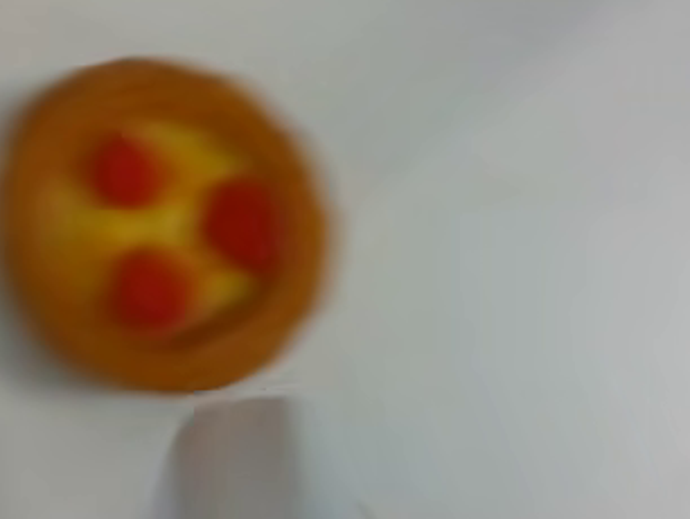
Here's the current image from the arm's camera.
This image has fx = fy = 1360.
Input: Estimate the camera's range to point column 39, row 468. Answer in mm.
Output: 302 millimeters
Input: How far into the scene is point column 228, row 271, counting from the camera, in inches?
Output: 11.0 inches
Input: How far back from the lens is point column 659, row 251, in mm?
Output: 347 millimeters
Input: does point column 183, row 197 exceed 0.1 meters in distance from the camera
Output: Yes
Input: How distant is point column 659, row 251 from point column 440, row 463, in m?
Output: 0.077 meters
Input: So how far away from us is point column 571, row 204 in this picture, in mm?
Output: 342 millimeters
